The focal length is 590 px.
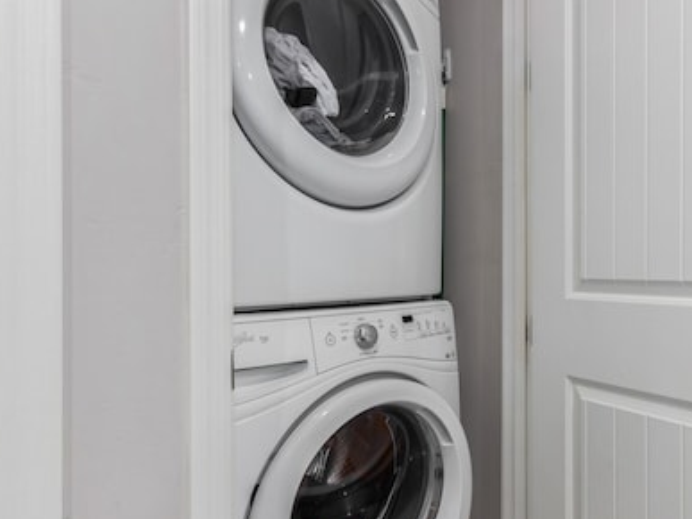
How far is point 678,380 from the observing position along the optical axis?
948mm

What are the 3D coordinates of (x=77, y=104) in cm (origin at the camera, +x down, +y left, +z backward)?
(-18, 31, -74)

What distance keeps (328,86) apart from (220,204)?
17.2 inches

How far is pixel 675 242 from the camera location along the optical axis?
0.95 metres

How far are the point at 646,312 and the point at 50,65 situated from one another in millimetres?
964

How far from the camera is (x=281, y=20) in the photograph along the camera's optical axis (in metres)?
1.14

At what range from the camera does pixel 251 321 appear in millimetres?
977

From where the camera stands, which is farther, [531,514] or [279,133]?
[531,514]

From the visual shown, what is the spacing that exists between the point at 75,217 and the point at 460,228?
39.1 inches

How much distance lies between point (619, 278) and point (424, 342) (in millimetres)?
403

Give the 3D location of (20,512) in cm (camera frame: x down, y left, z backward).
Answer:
(27, 34, -69)

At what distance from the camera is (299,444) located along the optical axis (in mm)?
958

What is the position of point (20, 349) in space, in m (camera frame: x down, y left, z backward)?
(0.10, 0.34, -0.69)

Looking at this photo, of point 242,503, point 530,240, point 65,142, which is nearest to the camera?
point 65,142

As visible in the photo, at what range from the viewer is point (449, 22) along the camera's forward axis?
1.58m

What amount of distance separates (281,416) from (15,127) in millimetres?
538

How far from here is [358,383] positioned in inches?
42.2

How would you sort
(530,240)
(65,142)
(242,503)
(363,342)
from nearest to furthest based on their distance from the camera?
(65,142) < (242,503) < (363,342) < (530,240)

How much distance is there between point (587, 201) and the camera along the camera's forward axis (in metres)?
1.13

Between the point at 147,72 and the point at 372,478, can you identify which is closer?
the point at 147,72

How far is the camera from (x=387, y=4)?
123 cm

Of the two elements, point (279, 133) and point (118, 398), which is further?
point (279, 133)

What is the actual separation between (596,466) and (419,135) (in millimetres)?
758
